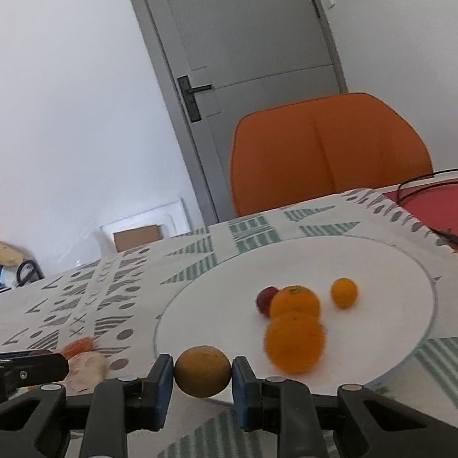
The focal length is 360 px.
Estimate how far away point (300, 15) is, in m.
1.316
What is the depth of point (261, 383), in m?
0.102
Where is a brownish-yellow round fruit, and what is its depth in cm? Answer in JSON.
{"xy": [202, 372], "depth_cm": 12.8}
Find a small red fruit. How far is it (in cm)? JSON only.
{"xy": [266, 300], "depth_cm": 28.6}
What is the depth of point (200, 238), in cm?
53.2
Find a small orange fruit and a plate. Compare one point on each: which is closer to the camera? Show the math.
Small orange fruit: pixel (344, 292), depth ≈ 26.3 cm
Plate: pixel (403, 297), depth ≈ 22.5 cm
Comparison: 22.5 < 26.3
Closer: plate
